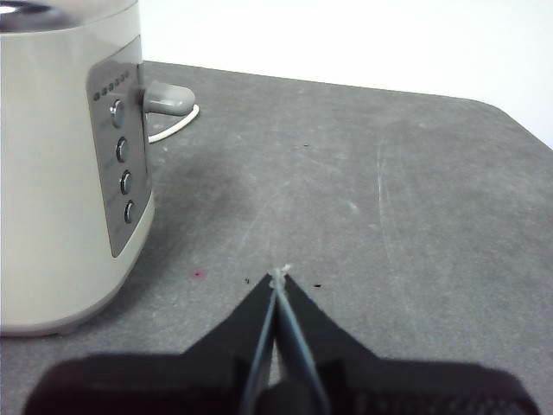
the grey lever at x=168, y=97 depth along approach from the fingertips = 13 cm
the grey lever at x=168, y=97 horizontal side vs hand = Left
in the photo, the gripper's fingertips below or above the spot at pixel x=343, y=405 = Above
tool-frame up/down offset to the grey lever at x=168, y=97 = Up 5 cm
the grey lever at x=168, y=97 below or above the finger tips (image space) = Above
